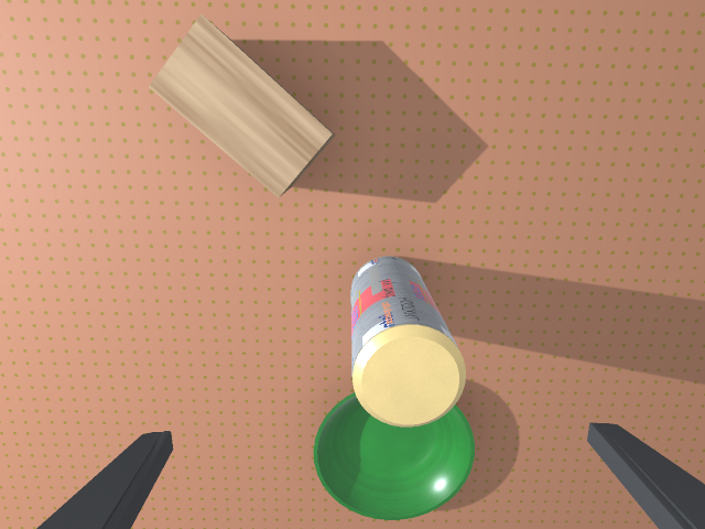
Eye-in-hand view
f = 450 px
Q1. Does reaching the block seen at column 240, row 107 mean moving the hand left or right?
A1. left

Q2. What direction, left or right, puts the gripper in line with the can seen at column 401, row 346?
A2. right

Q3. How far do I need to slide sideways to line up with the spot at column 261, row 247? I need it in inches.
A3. 2.7in to the left

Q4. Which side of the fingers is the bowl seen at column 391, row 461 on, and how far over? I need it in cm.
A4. 3.0cm to the right

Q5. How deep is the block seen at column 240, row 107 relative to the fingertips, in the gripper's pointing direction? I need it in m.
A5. approx. 0.158m

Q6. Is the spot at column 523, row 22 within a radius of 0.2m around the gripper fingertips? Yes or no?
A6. no

